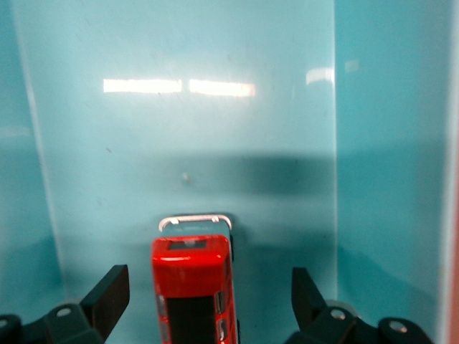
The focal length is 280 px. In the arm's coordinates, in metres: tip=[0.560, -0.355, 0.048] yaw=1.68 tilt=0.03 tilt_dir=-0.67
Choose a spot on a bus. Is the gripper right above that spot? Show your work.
Bus: at (191, 287)
Spot straight below the gripper: (213, 274)
Offset right in the image: about -0.011 m
Offset up in the image: about 0.000 m
Image right, in the arm's axes = (cos(yaw), sin(yaw)) = (cos(1.68), sin(1.68)) = (-0.109, 0.994)
Image up, in the arm's axes = (-sin(yaw), cos(yaw)) = (-0.994, -0.109)
Move = offset right * image right + offset up * image up = -0.011 * (-0.109, 0.994) + 0.000 * (-0.994, -0.109) = (0.001, -0.011) m
New position = tip + move = (0.560, -0.355) + (0.001, -0.011) = (0.561, -0.366) m
Length of the move = sqrt(0.001^2 + (-0.011)^2) = 0.011 m
Lined up (within 0.02 m)? 0.011 < 0.02, so yes
